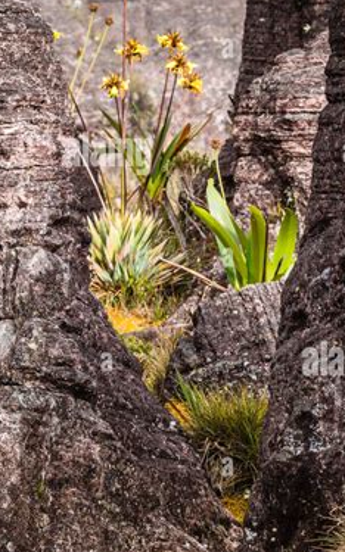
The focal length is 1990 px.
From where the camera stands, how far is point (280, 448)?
830 centimetres

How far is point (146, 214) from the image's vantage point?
51.6 ft

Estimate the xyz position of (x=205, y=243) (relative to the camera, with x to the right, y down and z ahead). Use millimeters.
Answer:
(262, -256, 15716)

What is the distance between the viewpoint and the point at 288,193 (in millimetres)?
14656

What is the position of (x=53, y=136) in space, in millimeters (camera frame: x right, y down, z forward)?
(-593, -700, 9910)

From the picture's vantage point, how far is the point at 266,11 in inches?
624

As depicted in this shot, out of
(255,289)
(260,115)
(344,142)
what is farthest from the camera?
(260,115)

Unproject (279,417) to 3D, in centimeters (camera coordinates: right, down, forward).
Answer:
(45, 60, 846)

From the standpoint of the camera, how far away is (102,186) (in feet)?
53.1

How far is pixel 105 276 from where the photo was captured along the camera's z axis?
594 inches

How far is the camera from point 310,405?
8.28 m

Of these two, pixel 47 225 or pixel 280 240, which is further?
pixel 280 240

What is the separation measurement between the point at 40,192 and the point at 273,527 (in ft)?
7.90

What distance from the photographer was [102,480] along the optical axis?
9.25 metres

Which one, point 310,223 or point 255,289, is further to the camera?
point 255,289

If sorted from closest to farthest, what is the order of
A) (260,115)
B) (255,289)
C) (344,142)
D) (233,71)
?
(344,142), (255,289), (260,115), (233,71)

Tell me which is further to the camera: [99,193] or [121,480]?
[99,193]

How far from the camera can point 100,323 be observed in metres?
9.87

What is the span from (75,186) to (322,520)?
2.80 meters

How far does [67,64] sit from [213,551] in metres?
13.8

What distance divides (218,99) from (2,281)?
13551mm

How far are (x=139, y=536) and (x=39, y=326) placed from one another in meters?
1.13

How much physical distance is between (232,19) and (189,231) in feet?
28.5
